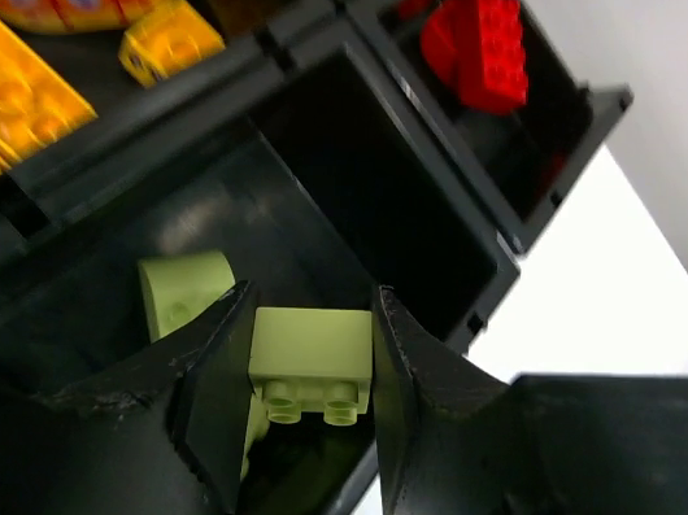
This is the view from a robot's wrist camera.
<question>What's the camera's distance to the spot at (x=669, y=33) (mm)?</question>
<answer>361 mm</answer>
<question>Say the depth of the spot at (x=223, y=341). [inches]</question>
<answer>4 in</answer>
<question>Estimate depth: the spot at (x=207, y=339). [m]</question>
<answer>0.10 m</answer>
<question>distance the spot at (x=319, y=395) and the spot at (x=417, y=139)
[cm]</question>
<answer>10 cm</answer>
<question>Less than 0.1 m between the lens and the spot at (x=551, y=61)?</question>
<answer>no</answer>
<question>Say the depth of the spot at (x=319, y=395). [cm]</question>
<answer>14 cm</answer>
